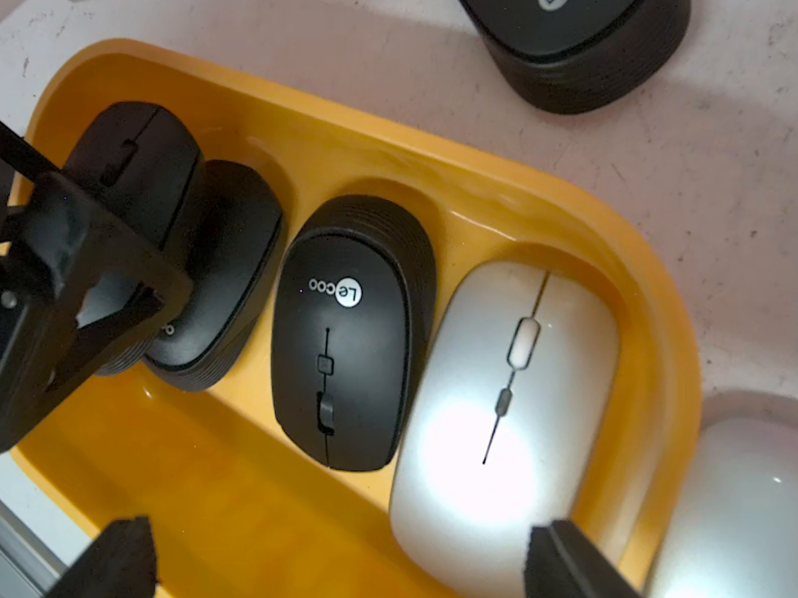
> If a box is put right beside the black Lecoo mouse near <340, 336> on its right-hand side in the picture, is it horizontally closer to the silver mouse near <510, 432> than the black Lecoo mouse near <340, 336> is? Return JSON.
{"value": "yes"}
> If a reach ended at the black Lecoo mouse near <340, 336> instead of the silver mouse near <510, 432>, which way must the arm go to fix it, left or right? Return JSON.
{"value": "right"}
